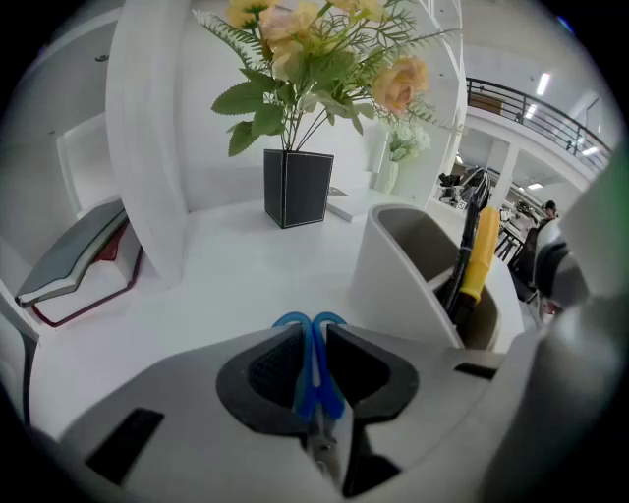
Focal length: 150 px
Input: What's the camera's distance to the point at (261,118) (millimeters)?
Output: Close to 96 millimeters.
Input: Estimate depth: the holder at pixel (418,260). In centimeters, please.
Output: About 14.4 centimeters.
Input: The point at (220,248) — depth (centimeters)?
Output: Looks like 18.7 centimeters.
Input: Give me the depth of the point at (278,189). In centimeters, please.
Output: Somewhere near 20.9 centimeters.
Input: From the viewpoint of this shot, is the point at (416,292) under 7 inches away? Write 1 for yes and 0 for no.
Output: 1
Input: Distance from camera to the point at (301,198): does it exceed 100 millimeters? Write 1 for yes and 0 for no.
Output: 1
